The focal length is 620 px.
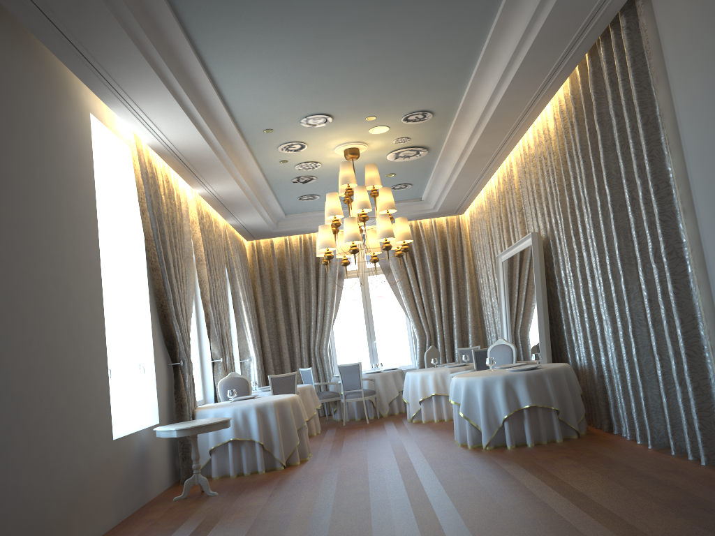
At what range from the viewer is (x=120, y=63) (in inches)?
214

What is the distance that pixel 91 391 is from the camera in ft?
18.2

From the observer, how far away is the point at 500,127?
8406 mm

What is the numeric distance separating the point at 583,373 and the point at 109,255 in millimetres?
6104

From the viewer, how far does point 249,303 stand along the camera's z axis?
12.9m

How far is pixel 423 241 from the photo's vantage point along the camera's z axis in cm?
1400

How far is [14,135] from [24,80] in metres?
0.57

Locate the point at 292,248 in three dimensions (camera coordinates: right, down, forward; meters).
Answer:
(-1.50, -0.46, 14.18)

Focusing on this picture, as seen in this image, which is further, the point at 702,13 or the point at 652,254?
the point at 652,254

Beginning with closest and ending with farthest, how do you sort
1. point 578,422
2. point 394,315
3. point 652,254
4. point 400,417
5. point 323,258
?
point 652,254, point 578,422, point 323,258, point 400,417, point 394,315

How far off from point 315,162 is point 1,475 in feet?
21.9

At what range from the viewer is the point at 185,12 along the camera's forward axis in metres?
5.24

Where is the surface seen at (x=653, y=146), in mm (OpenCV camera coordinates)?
(2669, -1091, 5576)

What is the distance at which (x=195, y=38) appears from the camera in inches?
223

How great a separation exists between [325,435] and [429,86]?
5.89 metres

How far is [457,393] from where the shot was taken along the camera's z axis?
7720mm

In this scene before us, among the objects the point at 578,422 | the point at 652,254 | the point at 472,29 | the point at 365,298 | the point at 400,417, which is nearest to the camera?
the point at 652,254

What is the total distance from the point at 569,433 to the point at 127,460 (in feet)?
16.0

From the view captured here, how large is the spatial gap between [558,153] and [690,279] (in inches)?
125

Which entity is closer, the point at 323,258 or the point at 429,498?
the point at 429,498

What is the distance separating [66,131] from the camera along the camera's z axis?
573 cm

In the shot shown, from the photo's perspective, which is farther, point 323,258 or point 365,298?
point 365,298

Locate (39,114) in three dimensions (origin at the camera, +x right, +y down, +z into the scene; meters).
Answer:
(-2.69, -1.30, 5.23)
